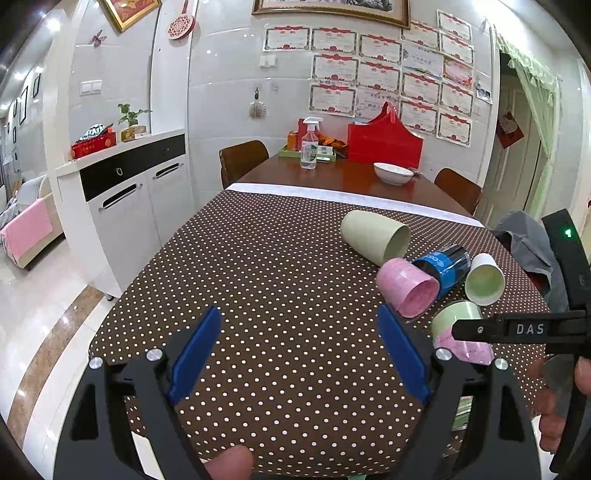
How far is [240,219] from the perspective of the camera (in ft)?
1.503

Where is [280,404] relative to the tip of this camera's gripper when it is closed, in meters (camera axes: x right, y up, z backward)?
(-0.015, -0.109, -0.038)

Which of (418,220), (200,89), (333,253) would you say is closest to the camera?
(333,253)

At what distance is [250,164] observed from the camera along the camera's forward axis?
97.6 centimetres

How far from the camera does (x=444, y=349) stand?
0.069 meters

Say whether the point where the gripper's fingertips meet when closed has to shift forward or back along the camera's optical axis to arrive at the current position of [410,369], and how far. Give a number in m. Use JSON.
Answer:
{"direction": "back", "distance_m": 0.059}

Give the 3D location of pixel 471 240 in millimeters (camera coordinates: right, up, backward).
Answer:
(453, 12, -465)

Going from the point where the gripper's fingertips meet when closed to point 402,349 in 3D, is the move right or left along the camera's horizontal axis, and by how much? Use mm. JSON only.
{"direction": "right", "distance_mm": 45}

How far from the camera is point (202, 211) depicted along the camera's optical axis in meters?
0.475

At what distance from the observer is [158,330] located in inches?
8.48

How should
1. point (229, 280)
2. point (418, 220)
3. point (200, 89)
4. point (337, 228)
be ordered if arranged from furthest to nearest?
point (200, 89)
point (418, 220)
point (337, 228)
point (229, 280)

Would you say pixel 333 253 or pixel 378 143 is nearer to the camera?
pixel 333 253

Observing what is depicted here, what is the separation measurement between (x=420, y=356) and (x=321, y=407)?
0.144 m

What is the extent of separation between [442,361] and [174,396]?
9.6 centimetres

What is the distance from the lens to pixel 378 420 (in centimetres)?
15.2

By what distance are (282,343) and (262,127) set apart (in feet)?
4.334

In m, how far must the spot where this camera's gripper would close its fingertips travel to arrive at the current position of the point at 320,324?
0.138

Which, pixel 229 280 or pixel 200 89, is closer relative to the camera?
pixel 229 280

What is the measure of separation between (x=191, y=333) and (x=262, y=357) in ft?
0.485

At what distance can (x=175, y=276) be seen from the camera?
0.295 m

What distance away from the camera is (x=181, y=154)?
1.277 metres

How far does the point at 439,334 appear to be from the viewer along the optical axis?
0.193 m

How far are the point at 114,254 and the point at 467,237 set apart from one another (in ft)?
4.656

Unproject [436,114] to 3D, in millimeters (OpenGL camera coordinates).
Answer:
(865, 815, -1037)

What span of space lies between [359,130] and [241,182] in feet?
2.399

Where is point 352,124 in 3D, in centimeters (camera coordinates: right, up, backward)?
(29.0, 63.9, -105.1)

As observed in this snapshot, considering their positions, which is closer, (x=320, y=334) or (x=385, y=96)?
(x=320, y=334)
